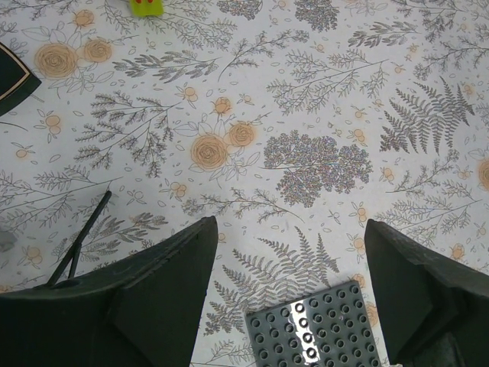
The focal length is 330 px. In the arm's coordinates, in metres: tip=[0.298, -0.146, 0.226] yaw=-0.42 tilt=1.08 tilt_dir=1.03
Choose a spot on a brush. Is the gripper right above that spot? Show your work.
Brush: pixel (79, 241)
Where the gripper would land: (246, 241)
Error right in the image ≈ -0.151 m
Error up in the image ≈ -0.003 m
Image right, in the arm's axes = (cos(yaw), sin(yaw)) = (cos(-0.42), sin(-0.42)) = (0.913, -0.408)
Image up, in the arm's axes = (-sin(yaw), cos(yaw)) = (0.408, 0.913)
Move = error right * image right + error up * image up = -0.151 * (0.913, -0.408) + (-0.003) * (0.408, 0.913) = (-0.139, 0.059) m
Target = tip + move = (0.298, -0.146) + (-0.139, 0.059) = (0.159, -0.087) m
Distance to move = sqrt((-0.139)^2 + 0.059^2) = 0.151 m
Lined up (within 0.02 m)? 0.151 >= 0.02, so no
